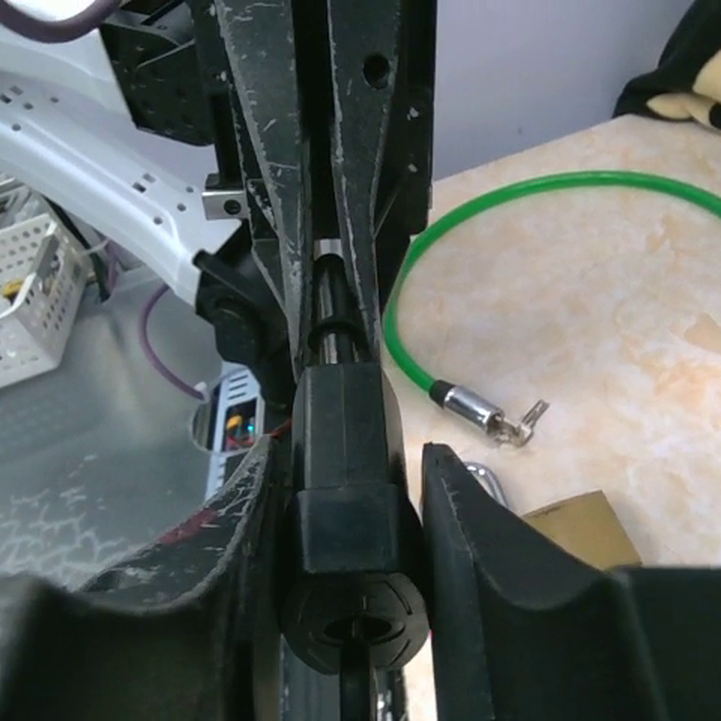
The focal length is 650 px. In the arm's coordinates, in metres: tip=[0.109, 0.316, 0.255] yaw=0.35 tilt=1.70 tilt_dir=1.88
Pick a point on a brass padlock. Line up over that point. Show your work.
Brass padlock: at (577, 526)
Going straight down, the gripper lands at: (369, 454)
Offset right in the picture ≈ 0.052 m
Offset up in the picture ≈ 0.110 m, after correcting for the viewing angle (in raw pixels, the point is below the landing spot)
Picture right, in the arm's axes = (cos(yaw), sin(yaw)) = (cos(0.35), sin(0.35)) = (0.939, 0.343)
Picture up, in the arm's axes = (-sin(yaw), cos(yaw)) = (-0.343, 0.939)
Move = offset right * picture right + offset up * picture up = 0.052 * (0.939, 0.343) + 0.110 * (-0.343, 0.939) = (0.011, 0.121) m
Goal = tip + move = (0.109, 0.316) + (0.011, 0.121) = (0.120, 0.437) m
Distance to move = sqrt(0.011^2 + 0.121^2) = 0.121 m
Lined up before the move (within 0.02 m)? 0.121 >= 0.02, so no
